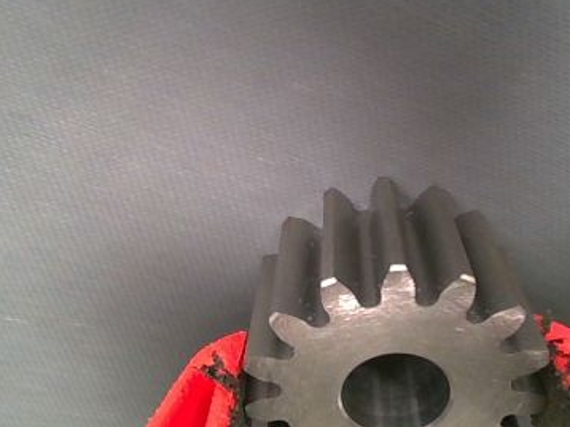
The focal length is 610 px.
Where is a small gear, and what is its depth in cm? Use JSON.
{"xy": [395, 338], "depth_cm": 7.6}
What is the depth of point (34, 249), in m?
0.102
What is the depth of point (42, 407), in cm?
11.7
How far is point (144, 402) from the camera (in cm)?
11.7
